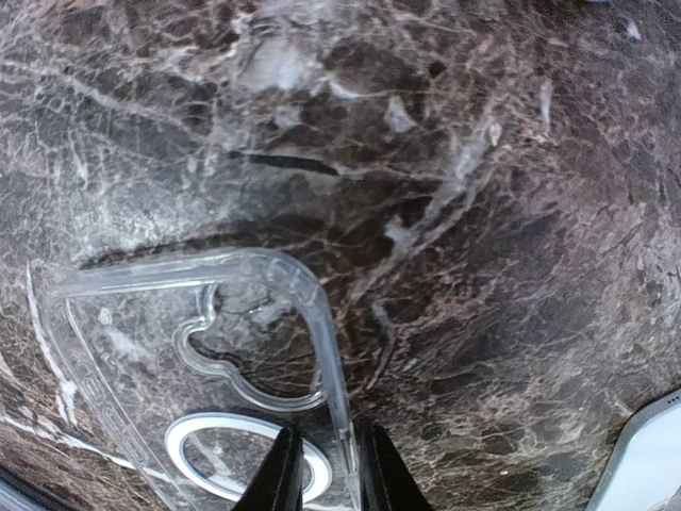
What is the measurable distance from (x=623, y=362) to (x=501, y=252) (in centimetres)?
6.3

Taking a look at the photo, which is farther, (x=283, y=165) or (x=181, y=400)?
(x=181, y=400)

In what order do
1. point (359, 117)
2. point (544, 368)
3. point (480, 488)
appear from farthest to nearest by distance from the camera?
point (480, 488), point (544, 368), point (359, 117)

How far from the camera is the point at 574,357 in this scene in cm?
8.3

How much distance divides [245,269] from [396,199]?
0.035 m

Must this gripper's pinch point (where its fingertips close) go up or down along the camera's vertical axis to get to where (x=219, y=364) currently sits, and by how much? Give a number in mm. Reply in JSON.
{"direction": "up", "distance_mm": 24}

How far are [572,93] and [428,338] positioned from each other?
2.49 inches

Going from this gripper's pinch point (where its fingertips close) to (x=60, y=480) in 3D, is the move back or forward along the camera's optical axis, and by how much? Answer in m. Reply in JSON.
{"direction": "forward", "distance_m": 0.043}

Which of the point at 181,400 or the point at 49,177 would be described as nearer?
the point at 49,177

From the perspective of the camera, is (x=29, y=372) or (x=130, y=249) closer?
(x=130, y=249)

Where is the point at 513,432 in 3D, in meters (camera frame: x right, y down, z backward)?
(0.057, 0.055, -0.095)

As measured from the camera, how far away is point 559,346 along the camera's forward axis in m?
0.081

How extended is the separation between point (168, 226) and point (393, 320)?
0.054 m

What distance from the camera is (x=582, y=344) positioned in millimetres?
81

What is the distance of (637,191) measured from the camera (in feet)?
0.210

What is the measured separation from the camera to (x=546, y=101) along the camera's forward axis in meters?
0.059

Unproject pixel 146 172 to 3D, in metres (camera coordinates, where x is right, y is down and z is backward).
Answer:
(-0.039, -0.018, -0.070)

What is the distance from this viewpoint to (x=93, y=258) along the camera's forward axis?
7.9 centimetres

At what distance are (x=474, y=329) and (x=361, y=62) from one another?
63mm

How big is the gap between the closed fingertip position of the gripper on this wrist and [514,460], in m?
0.065

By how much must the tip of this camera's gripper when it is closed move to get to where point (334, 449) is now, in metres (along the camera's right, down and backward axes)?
(0.001, 0.006, -0.006)

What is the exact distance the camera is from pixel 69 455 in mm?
121

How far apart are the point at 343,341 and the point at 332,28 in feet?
0.217

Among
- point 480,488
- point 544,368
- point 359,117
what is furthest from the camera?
point 480,488

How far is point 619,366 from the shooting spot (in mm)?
84

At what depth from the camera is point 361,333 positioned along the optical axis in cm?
8.2

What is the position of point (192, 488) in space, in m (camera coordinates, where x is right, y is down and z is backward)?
(-0.055, 0.091, -0.117)
